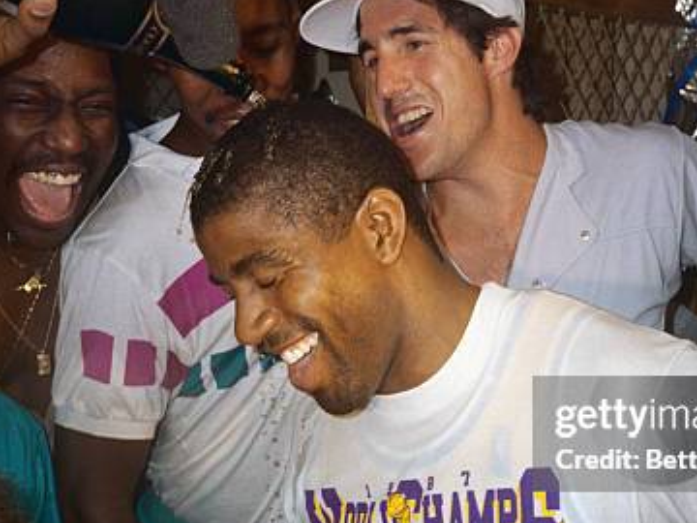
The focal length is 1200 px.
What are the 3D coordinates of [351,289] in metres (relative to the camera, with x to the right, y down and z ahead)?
(0.00, 0.02, 1.07)

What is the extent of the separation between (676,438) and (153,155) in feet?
1.78

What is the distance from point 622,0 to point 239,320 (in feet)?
1.68

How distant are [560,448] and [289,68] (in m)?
0.43

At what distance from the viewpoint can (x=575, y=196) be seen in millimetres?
1180

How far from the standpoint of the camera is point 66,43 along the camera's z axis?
105 cm

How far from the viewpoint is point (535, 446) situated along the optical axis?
1.10 metres

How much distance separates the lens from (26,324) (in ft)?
3.55

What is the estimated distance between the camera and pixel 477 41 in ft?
3.80

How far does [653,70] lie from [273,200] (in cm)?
44

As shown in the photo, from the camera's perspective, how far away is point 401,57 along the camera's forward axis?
45.3 inches

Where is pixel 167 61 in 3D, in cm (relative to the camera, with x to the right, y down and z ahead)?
(-16, -18, 110)

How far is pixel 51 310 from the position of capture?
1091 mm

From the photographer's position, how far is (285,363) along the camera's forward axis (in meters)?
1.10

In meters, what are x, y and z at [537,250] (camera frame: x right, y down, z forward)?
(0.18, -0.01, 1.16)

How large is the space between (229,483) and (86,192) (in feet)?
1.01

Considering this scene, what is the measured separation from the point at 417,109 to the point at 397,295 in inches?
7.3

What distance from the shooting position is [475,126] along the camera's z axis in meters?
1.16
